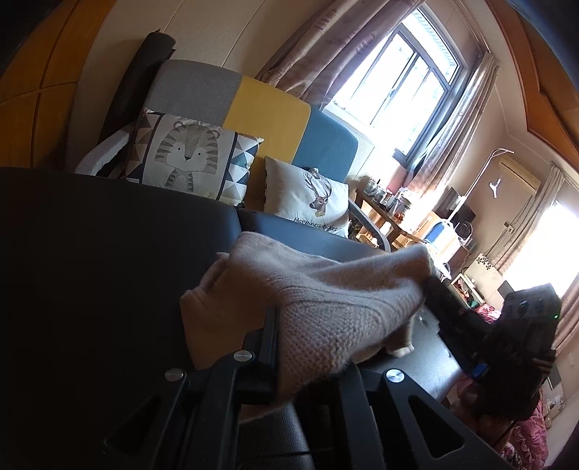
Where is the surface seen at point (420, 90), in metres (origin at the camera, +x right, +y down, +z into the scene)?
(1.125, -1.347, 1.218)

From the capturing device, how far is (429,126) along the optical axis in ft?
4.811

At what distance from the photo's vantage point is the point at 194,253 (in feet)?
1.104

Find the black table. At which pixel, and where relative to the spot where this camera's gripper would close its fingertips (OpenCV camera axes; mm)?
(108,253), offset (-255, -34, 116)

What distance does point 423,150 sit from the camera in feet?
5.064

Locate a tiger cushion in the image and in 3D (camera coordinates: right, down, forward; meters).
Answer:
[191,156], at (-0.345, -0.357, 0.713)

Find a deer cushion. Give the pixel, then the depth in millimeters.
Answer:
(307, 196), 956 millimeters

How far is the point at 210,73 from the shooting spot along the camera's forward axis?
67.5 centimetres

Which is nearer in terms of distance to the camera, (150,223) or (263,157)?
(150,223)

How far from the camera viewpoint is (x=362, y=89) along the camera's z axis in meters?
1.153

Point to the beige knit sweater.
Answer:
[326,300]

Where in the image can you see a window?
(406, 82)

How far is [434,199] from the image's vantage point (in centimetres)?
168.7

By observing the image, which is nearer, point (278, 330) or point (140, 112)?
point (278, 330)

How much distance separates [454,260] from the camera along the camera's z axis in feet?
7.184

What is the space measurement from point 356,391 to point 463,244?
2.932 meters

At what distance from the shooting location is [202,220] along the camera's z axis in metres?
0.409

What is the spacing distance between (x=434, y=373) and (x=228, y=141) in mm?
990

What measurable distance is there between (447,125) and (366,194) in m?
1.074

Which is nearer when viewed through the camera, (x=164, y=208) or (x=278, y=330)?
(x=278, y=330)

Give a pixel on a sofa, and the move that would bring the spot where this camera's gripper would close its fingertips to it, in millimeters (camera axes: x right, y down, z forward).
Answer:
(268, 115), offset (-75, -650, 724)

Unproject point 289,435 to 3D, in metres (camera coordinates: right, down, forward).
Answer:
(0.005, 0.203, 0.186)

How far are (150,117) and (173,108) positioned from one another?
0.112 m
